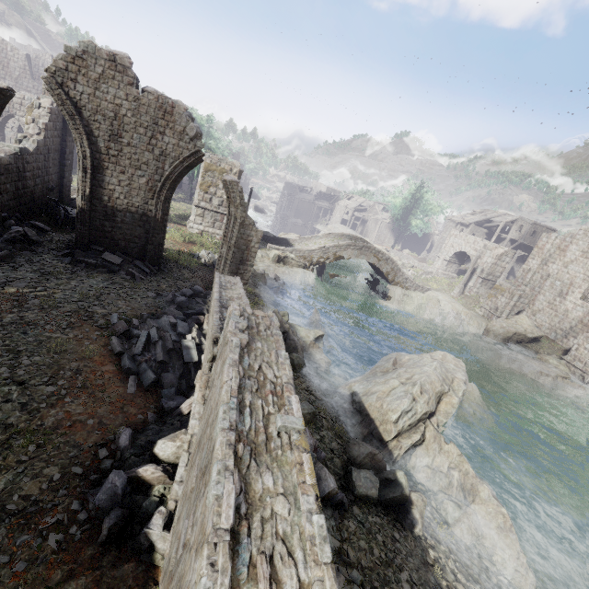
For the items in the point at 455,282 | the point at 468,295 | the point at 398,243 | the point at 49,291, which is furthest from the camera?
the point at 398,243

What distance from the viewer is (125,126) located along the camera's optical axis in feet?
36.6

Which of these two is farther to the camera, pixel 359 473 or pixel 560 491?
pixel 560 491

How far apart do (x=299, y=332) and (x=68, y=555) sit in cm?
1189

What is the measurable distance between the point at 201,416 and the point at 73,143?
896 inches

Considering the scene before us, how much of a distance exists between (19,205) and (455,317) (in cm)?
3346

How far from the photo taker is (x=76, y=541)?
12.4 feet

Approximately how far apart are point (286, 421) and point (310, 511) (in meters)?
0.82

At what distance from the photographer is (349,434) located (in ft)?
30.8

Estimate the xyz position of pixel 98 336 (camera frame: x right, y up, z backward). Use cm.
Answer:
(-527, -113, -794)

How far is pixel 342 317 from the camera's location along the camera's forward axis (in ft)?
77.7

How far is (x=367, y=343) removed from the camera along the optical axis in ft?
67.7

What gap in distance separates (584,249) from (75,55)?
36.2 meters

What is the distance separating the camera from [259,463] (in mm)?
2523

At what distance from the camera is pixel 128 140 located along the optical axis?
11344 mm

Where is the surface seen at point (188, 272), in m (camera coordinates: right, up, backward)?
(-5.51, 1.12, -15.26)

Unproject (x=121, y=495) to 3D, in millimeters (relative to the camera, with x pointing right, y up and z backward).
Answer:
(-2522, -2939, -4305)

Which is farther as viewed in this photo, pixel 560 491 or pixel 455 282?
pixel 455 282

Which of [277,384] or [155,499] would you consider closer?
[277,384]

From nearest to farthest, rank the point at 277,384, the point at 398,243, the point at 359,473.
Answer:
the point at 277,384, the point at 359,473, the point at 398,243

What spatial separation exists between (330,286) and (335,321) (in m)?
8.28

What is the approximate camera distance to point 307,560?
200 cm

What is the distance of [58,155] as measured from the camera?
1814 centimetres
